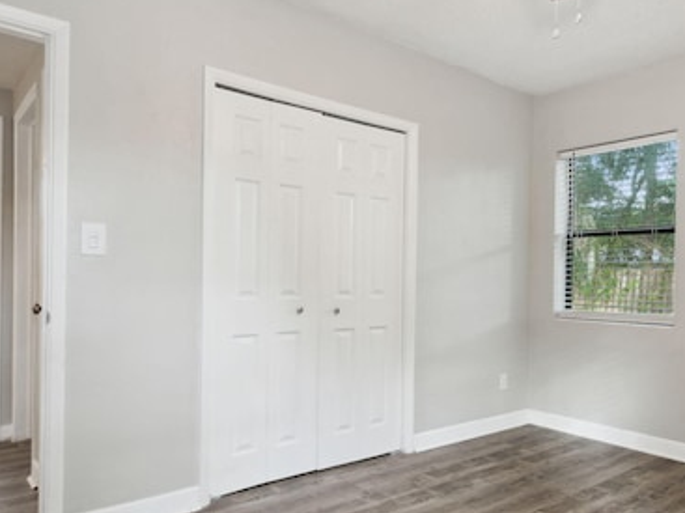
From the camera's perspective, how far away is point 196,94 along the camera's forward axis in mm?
2905

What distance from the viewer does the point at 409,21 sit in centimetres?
330

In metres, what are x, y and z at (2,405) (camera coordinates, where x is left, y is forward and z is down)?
(2.28, 4.19, 1.04)

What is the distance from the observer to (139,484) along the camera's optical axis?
2691mm

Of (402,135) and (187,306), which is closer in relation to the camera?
(187,306)

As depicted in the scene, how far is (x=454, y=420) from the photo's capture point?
3853mm

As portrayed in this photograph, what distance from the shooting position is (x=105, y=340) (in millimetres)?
2644

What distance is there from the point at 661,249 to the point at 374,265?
1937 mm

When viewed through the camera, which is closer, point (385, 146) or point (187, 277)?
point (187, 277)

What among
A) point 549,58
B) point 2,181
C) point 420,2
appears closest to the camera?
point 420,2

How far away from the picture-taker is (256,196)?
310cm

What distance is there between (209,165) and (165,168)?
217 millimetres

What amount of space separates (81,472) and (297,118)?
2.03m

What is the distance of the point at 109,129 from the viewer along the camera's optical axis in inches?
106

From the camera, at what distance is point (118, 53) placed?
8.91ft

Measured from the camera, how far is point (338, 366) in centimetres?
340

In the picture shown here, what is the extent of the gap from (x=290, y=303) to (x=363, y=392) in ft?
2.52

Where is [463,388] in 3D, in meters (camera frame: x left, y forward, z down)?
(-0.89, 3.92, 0.96)

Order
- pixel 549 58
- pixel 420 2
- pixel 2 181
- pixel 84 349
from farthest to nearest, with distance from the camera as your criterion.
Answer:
pixel 2 181 > pixel 549 58 > pixel 420 2 > pixel 84 349

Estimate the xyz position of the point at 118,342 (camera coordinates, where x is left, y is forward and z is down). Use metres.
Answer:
(0.98, 2.67, 0.39)

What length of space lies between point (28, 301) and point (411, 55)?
2.94 m

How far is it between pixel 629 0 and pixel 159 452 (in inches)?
129

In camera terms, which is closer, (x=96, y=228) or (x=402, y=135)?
(x=96, y=228)
